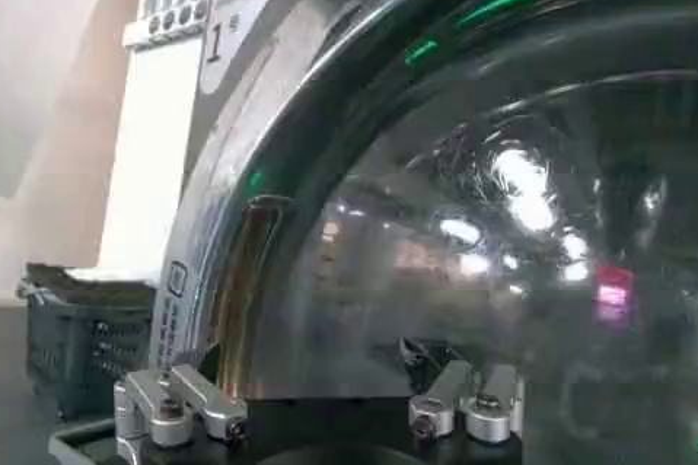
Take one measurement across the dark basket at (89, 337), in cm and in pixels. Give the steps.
True size ≈ 41.9 cm
Edges: (77, 416), (90, 287)
Apparent size = sqrt((90 - 77)^2 + (416 - 287)^2) = 130 px
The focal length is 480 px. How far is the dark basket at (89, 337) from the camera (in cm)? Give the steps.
Distance from the camera = focal length * true size / apparent size = 480 * 41.9 / 130 = 154.7 cm
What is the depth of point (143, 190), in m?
1.80
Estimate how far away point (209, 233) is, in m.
0.31
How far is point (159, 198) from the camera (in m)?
1.74
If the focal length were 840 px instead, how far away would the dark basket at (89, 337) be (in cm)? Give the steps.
Distance from the camera = focal length * true size / apparent size = 840 * 41.9 / 130 = 270.7 cm
